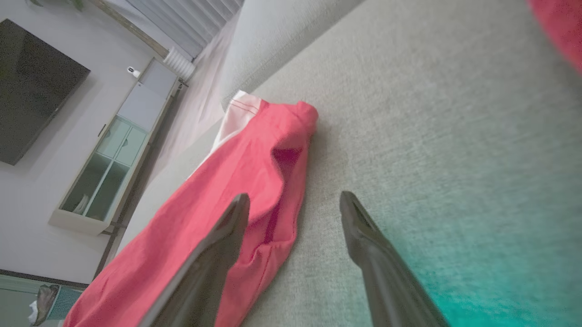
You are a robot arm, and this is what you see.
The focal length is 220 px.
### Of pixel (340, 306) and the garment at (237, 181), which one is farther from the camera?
garment at (237, 181)

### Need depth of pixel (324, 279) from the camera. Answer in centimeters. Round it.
11

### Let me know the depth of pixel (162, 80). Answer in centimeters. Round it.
261

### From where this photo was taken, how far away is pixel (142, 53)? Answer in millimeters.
2807

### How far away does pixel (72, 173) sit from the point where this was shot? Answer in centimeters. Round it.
190

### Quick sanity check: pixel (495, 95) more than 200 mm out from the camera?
Nope

